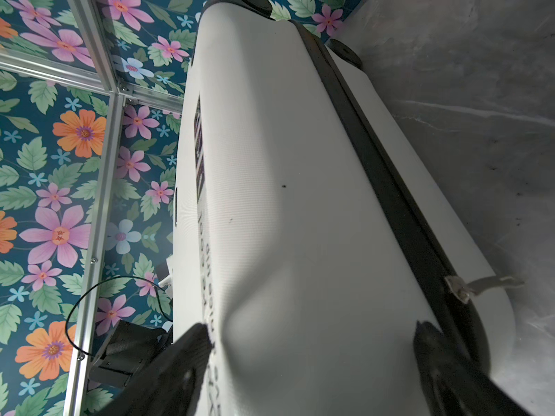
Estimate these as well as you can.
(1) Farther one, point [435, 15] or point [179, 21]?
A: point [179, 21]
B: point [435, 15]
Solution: A
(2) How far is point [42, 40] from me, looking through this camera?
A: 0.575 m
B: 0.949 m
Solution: A
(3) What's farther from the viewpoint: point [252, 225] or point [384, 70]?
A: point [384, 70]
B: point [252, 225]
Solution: A
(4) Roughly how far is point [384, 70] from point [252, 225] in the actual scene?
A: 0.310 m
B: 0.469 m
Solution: A
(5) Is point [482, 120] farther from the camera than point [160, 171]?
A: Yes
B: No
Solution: B
